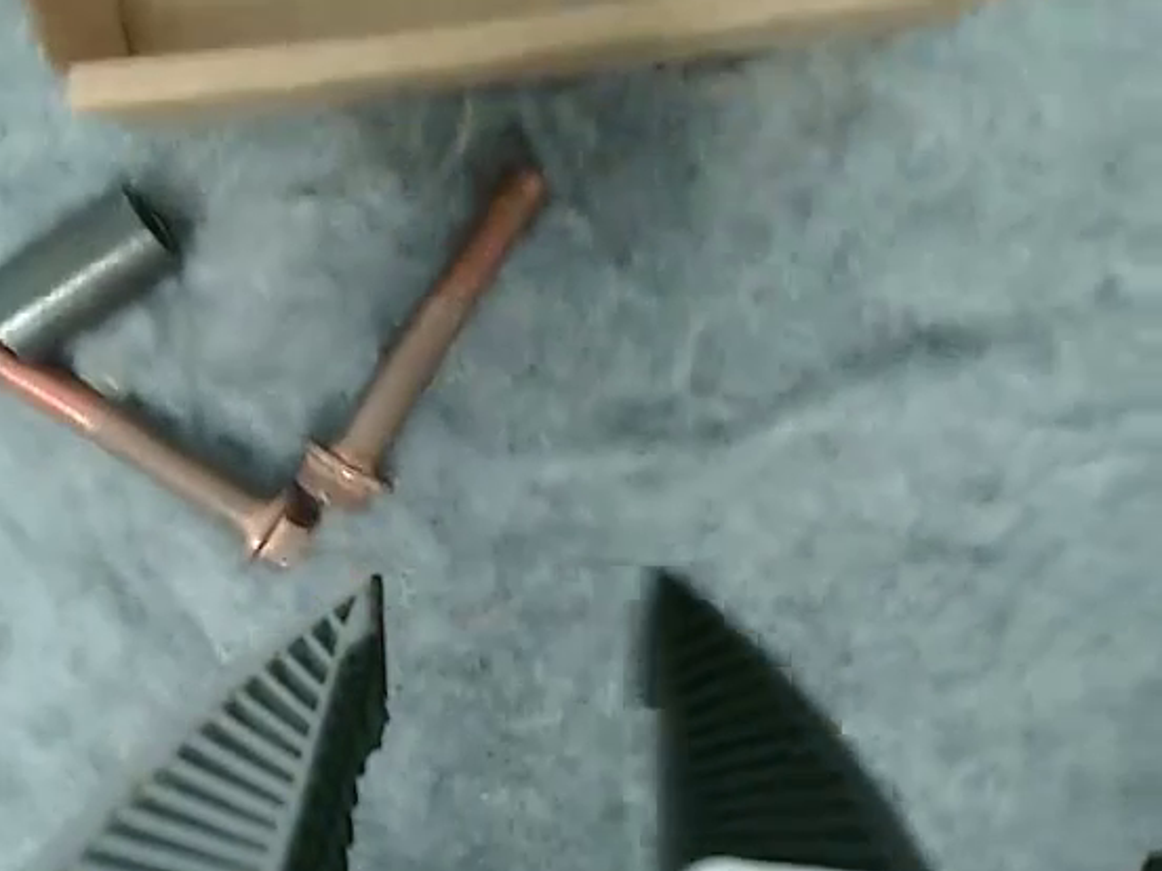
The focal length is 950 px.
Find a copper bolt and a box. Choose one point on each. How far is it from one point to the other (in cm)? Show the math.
Copper bolt: pixel (342, 472), depth ~ 18.5 cm
Box: pixel (299, 41), depth ~ 17.5 cm
Difference across the image ~ 7.9 cm
Depth difference = 18.5 - 17.5 = 1.0 cm
Distance = sqrt(difference across the image**2 + depth difference**2) = sqrt(7.9**2 + 1.0**2) = 8.0 cm
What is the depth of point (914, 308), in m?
0.182
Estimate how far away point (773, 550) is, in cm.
19.3
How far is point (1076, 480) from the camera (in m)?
0.188
